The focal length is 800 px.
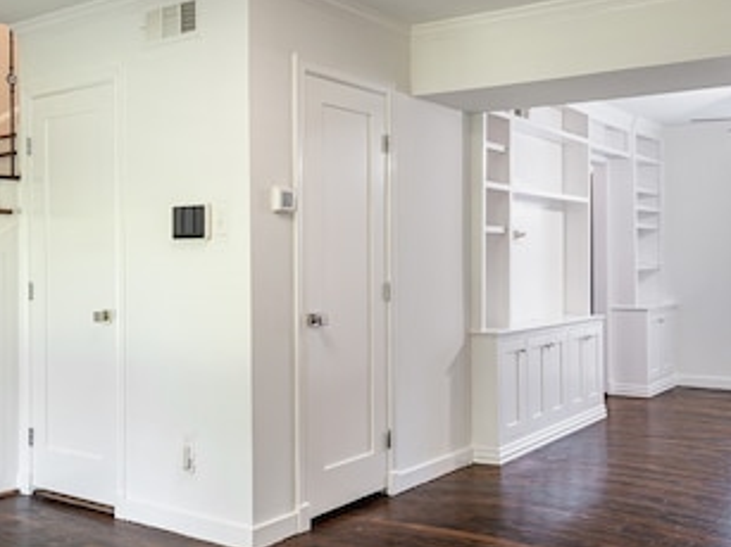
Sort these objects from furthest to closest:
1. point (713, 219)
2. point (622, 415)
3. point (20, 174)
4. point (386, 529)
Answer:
1. point (713, 219)
2. point (622, 415)
3. point (20, 174)
4. point (386, 529)

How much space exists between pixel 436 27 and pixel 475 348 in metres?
1.99

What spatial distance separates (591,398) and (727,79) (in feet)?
9.89

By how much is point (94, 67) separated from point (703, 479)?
4.07m

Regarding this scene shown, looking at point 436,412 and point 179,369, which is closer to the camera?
point 179,369

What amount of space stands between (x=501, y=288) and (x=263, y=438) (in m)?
2.32

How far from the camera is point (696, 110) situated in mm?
7254

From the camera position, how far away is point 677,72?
3857 mm

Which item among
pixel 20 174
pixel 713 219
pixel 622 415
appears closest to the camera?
pixel 20 174

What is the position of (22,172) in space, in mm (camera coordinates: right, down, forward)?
(-1899, -559, 4754)

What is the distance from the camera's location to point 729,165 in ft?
25.3

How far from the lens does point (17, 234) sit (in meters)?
4.77

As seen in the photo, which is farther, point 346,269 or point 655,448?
point 655,448

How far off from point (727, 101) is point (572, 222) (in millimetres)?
1806

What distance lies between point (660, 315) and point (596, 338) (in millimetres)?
1768

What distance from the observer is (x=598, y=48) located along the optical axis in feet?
12.8

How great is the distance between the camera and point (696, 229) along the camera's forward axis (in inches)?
312

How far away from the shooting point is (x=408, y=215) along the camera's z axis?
4.60 meters

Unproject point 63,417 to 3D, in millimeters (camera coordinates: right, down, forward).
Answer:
(-1622, 792, 4525)

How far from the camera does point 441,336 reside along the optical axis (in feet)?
15.9

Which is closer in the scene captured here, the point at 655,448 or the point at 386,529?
the point at 386,529

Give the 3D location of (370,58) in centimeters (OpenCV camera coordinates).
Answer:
(4, -115, 434)

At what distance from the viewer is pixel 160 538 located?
383 cm
